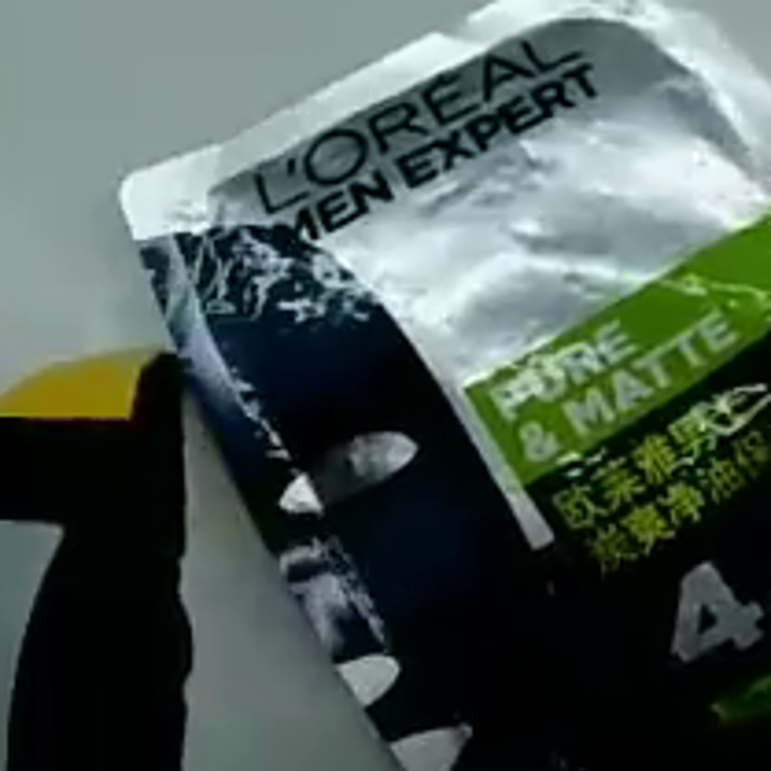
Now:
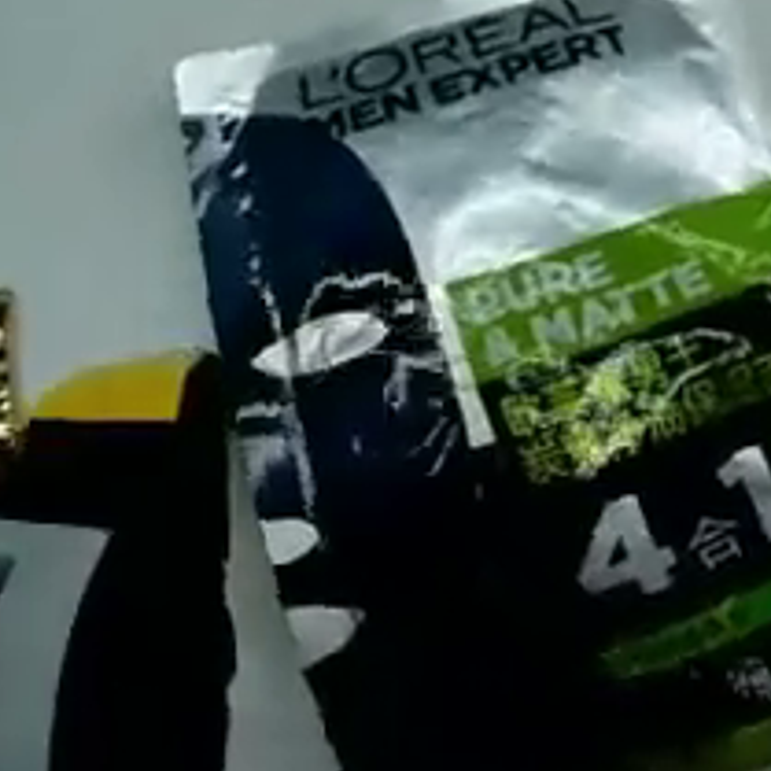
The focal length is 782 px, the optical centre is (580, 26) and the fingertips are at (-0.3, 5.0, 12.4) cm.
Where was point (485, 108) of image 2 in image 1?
[462, 184]
